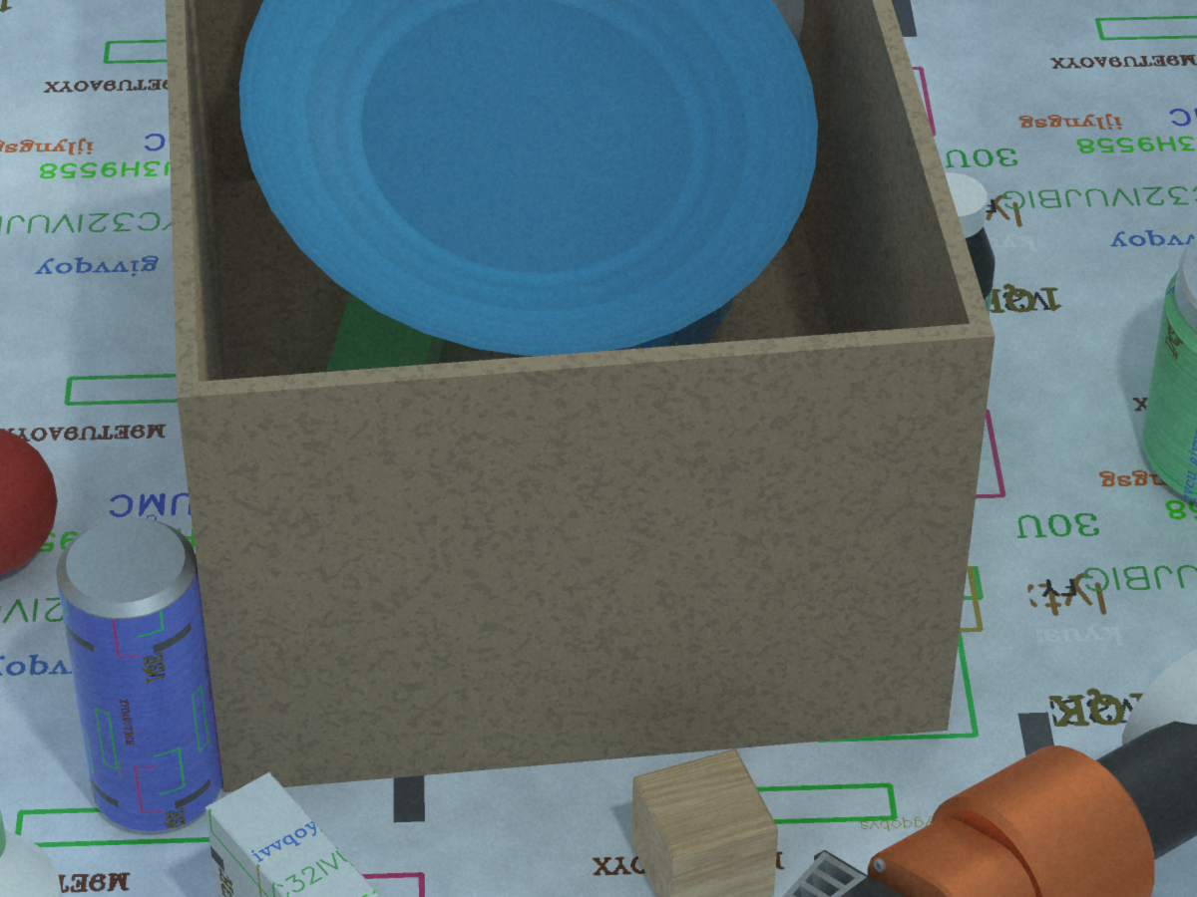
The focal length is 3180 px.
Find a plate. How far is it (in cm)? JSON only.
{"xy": [532, 158], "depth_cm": 131.7}
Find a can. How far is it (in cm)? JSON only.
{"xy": [141, 673], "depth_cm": 121.2}
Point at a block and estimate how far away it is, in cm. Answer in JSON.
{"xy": [704, 829], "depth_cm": 122.8}
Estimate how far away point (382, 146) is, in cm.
131.1
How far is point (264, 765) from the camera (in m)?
1.289
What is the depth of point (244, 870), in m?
1.176
